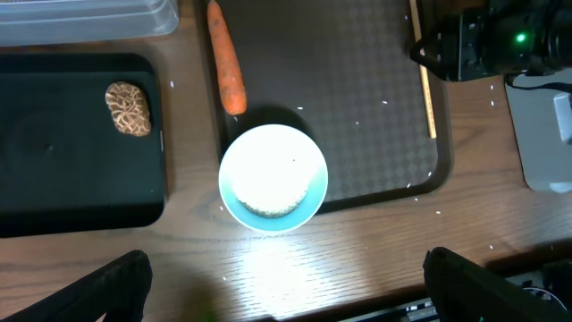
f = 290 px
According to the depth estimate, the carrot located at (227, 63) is 33 cm from the camera.
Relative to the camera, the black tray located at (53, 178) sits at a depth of 33 cm.
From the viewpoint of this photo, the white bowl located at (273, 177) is 36 cm away.
